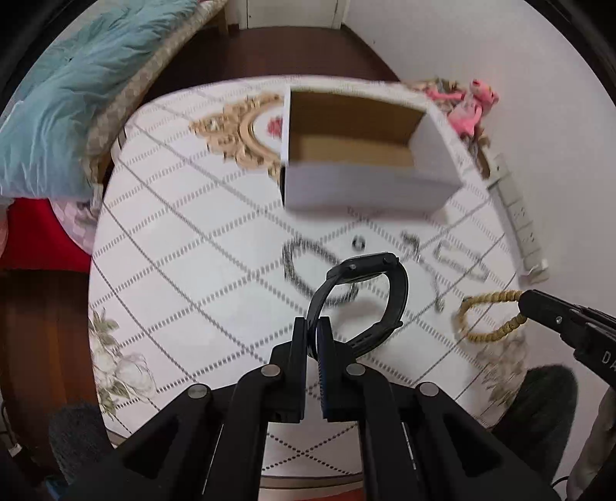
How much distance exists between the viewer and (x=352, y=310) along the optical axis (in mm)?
218

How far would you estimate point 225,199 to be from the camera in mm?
238

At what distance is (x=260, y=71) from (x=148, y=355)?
1.436 metres

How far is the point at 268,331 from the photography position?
0.204 meters

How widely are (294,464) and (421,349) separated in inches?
6.81

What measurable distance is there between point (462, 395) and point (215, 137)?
1.456 ft

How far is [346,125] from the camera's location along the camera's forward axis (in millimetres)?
265

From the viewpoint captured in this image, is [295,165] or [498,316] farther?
[498,316]

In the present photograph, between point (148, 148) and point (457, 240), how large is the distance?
17.17 inches

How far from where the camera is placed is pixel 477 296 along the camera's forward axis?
23.6cm

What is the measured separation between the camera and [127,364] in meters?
0.173

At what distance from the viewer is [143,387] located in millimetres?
170

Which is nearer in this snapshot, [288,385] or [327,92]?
[288,385]

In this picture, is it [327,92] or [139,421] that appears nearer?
[139,421]

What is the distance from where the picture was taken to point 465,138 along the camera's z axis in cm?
66.1

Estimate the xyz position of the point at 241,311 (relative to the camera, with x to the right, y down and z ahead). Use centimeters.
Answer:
(-6.2, 4.5, 20.6)

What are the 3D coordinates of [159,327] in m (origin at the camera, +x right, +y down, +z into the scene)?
(-0.146, 0.064, 0.191)

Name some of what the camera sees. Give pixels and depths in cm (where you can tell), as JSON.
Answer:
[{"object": "round table", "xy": [173, 239], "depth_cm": 21.8}, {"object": "power strip", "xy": [520, 224]}, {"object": "open white cardboard box", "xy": [362, 154], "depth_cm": 27.4}, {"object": "black watch", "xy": [370, 270], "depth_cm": 13.7}, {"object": "silver chain bracelet", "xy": [297, 266]}, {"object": "teal blanket", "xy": [69, 100]}]
